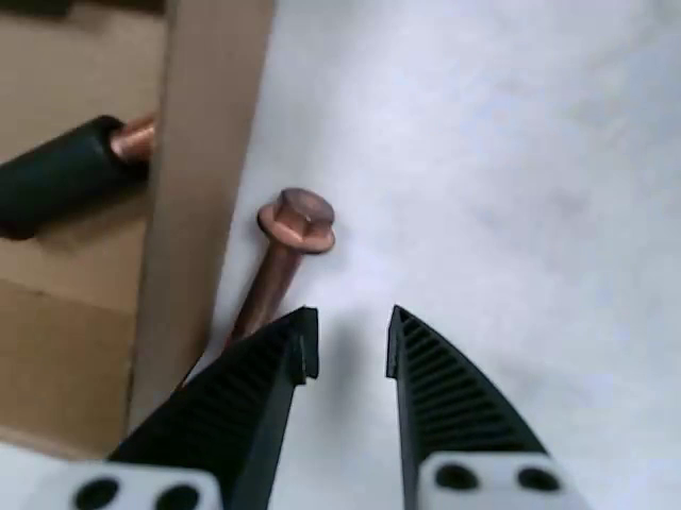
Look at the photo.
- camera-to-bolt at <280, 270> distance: 14 cm
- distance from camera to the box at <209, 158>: 11 cm
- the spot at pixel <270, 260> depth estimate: 14 cm
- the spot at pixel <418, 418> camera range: 9 cm
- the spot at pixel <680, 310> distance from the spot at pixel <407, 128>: 9 cm
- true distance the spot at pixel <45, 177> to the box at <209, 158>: 4 cm
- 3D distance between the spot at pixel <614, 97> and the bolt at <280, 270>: 10 cm
